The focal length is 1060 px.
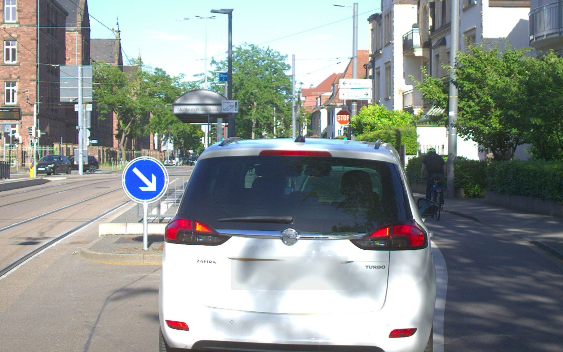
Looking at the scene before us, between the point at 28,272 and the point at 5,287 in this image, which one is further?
the point at 28,272

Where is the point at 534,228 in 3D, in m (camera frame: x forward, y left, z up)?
(22.46, -5.35, -1.10)

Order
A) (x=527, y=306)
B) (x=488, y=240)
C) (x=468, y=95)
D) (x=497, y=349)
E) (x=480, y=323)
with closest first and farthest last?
1. (x=497, y=349)
2. (x=480, y=323)
3. (x=527, y=306)
4. (x=488, y=240)
5. (x=468, y=95)

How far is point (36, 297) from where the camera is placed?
1128cm

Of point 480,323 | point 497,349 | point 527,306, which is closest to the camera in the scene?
point 497,349

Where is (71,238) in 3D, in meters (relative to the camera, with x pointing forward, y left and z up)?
(19.05, 3.76, -1.11)

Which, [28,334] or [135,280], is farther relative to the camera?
[135,280]

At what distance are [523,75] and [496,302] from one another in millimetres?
24827

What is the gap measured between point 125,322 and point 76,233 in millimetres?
10283

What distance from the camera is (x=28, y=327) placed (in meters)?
9.41

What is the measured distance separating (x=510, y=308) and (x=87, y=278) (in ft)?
16.8

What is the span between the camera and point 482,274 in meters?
14.1

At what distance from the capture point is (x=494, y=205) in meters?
30.2

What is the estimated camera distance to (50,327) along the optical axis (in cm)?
933

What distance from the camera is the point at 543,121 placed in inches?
1107

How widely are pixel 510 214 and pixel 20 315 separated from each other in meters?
18.1

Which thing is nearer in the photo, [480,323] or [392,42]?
[480,323]

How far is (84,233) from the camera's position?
20.0 meters

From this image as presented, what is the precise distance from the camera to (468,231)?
2196 cm

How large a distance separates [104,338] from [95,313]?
140 cm

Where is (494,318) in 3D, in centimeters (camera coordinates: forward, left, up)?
(1031, -207, -138)

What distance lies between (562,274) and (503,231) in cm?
777

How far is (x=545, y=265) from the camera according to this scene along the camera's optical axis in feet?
50.1
